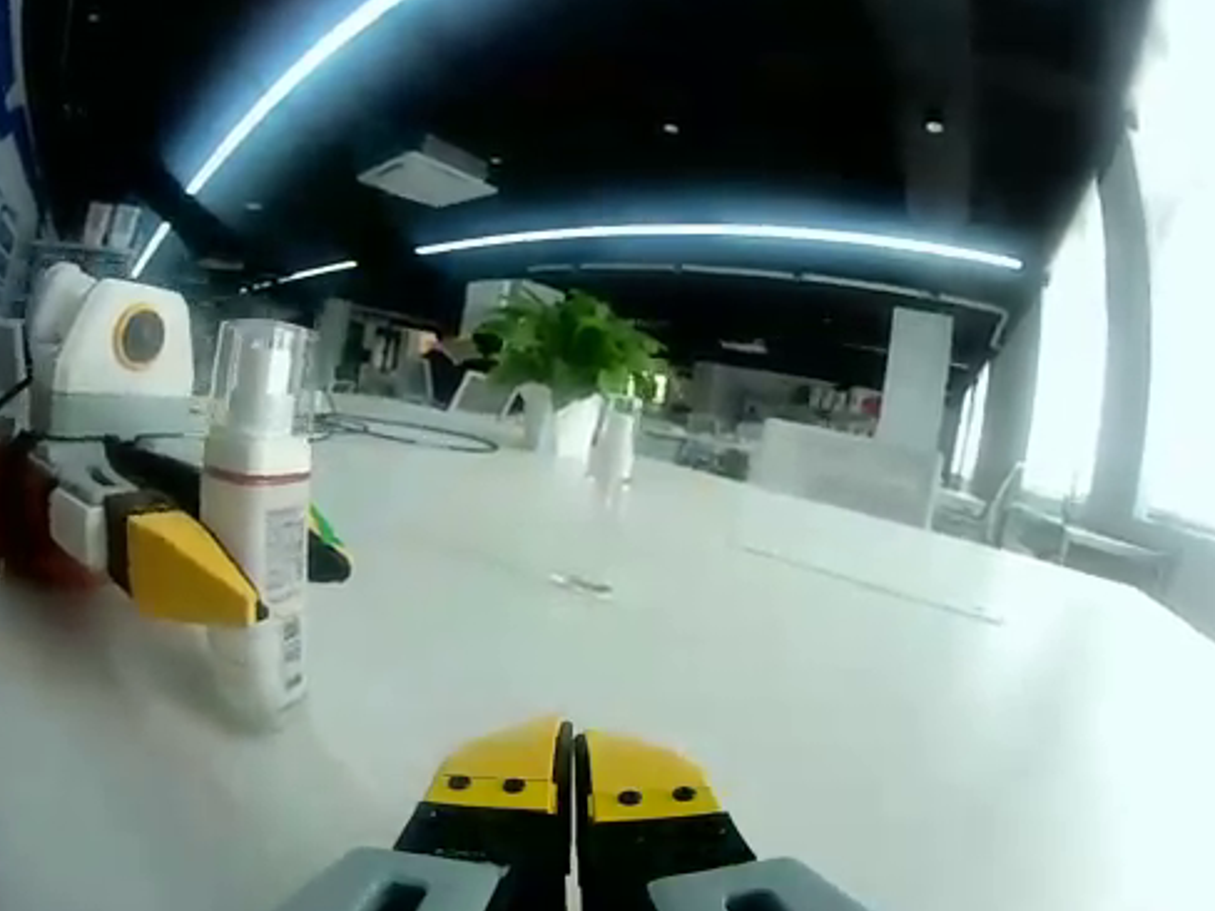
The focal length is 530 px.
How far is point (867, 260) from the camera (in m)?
3.807
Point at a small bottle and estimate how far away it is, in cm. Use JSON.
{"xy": [255, 451], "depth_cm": 11.7}
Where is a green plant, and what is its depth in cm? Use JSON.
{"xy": [571, 344], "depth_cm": 91.2}
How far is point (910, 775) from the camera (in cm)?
15.5
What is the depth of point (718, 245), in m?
4.236
